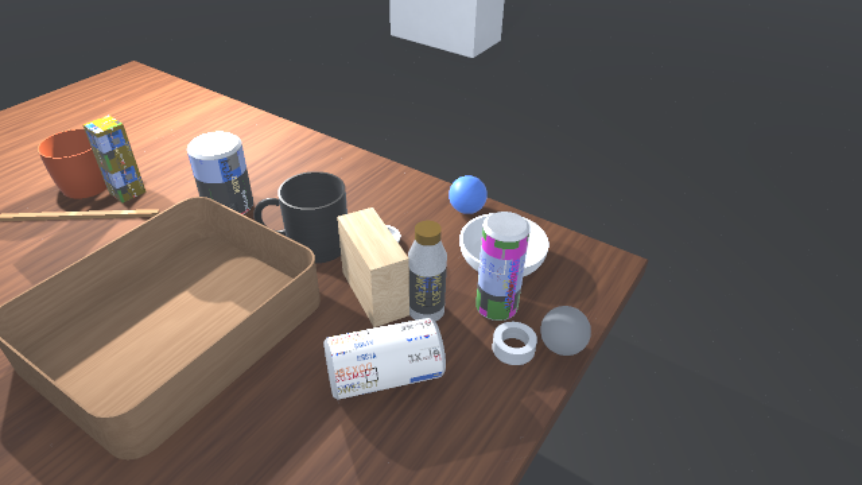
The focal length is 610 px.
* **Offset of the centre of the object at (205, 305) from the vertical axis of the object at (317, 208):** 21.9cm
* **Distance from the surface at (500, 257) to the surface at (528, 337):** 10.3cm
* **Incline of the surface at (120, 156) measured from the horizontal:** 90°
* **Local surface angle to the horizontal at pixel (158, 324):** 0°
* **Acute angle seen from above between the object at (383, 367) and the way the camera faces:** 73°
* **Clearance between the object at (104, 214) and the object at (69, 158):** 4.0cm
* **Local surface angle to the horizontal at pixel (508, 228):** 0°
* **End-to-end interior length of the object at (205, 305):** 28.5cm
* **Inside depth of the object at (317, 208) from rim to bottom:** 8.9cm
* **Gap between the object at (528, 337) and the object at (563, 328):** 0.6cm
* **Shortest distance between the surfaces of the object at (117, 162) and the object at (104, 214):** 2.6cm
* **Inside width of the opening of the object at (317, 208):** 8.2cm
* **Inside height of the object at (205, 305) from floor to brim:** 6.8cm
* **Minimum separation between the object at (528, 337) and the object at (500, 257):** 1.7cm
